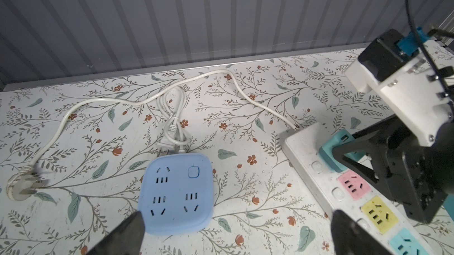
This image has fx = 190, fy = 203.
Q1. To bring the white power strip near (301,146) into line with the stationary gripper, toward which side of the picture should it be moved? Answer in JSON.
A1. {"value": "left"}

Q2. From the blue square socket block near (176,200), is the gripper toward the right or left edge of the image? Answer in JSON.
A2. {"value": "right"}

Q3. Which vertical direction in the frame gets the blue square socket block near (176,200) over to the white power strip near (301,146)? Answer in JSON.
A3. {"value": "up"}

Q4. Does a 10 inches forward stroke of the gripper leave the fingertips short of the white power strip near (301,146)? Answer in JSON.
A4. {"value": false}

